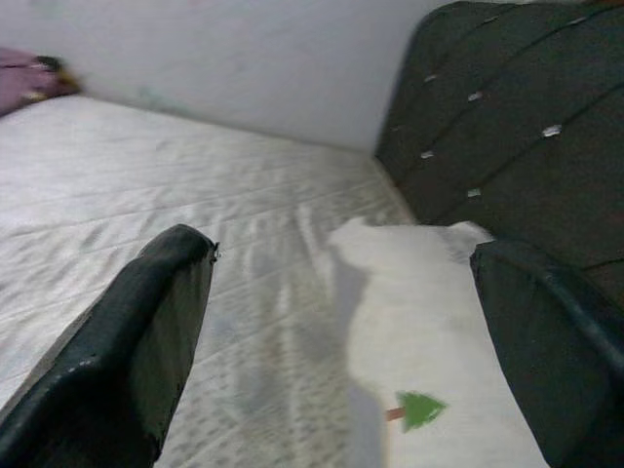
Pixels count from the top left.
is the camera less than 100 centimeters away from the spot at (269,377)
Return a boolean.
True
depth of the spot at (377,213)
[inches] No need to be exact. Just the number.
42
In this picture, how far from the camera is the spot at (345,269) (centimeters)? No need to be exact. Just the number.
63
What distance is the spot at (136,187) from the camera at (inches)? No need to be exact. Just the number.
35
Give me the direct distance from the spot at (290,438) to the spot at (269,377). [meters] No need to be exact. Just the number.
0.09
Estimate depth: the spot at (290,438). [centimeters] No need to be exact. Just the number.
47
